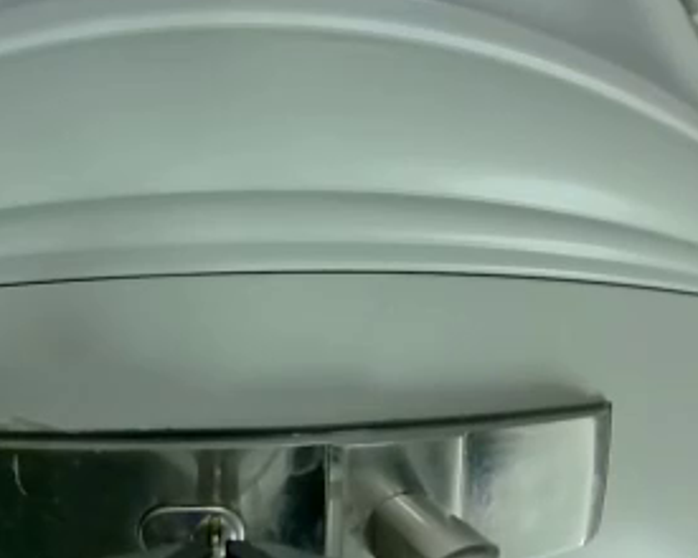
Find the distance between the surface at (62,150) and the camera. Roughly is fine.
=> About 112 millimetres.
Can you see whether the surface at (145,270) or the surface at (536,544) is farther from the camera?
=> I think the surface at (536,544).
At what distance from the camera does the surface at (191,308) appear? Roughly is fine.
=> I'd estimate 127 millimetres.
Tell me whether the surface at (153,64) is closer to the camera than the surface at (346,77).
=> Yes.
What's the range from the camera to the surface at (397,432)? Roughly is fine.
=> Estimated at 138 millimetres.
